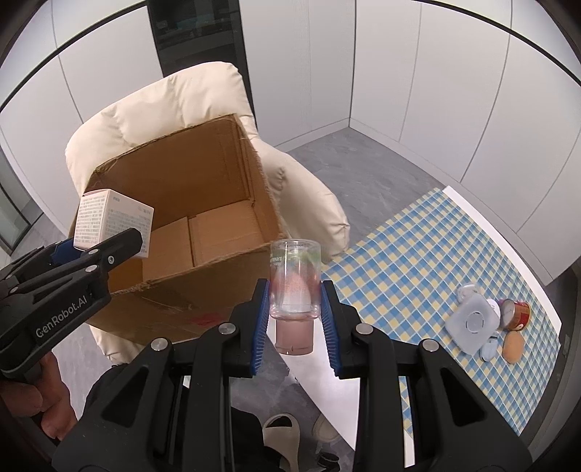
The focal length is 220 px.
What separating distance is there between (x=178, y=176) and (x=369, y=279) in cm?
38.6

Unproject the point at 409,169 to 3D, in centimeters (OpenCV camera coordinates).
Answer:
(70.2, -35.5, 118.0)

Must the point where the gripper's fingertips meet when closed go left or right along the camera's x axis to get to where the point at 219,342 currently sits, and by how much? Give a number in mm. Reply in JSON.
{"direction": "left", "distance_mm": 25}

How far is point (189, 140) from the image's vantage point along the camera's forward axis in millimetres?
335

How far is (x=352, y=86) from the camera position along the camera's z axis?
4.049 ft

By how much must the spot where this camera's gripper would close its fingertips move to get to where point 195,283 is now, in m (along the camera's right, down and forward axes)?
(-0.088, 0.014, 0.057)

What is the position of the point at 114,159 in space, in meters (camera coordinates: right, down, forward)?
(-0.313, -0.121, 0.290)

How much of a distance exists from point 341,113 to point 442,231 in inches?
49.84

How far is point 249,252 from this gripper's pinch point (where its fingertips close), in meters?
0.066

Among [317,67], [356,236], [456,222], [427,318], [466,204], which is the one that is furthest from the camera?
[317,67]

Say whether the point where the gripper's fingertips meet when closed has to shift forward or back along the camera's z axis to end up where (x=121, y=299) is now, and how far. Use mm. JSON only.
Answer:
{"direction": "forward", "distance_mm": 32}

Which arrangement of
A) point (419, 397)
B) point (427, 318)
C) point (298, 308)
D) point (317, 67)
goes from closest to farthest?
1. point (419, 397)
2. point (298, 308)
3. point (427, 318)
4. point (317, 67)

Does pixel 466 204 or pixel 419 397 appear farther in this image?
pixel 466 204

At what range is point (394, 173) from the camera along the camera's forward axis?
115.9cm

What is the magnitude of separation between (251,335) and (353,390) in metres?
0.261

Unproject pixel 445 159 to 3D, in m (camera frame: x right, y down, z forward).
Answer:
(0.862, -0.383, 0.997)

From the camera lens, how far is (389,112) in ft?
3.756

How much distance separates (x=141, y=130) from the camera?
41.3 centimetres

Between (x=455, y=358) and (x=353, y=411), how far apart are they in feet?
0.589

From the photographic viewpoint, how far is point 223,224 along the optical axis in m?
0.456

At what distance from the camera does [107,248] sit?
4.02 inches

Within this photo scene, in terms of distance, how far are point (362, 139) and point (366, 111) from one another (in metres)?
0.197

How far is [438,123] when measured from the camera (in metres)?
0.915

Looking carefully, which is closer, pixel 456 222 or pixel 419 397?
pixel 419 397

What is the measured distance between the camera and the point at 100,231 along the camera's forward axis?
10.5cm

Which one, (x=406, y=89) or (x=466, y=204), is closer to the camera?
(x=466, y=204)

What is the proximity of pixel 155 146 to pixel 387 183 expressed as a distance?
3.606 feet
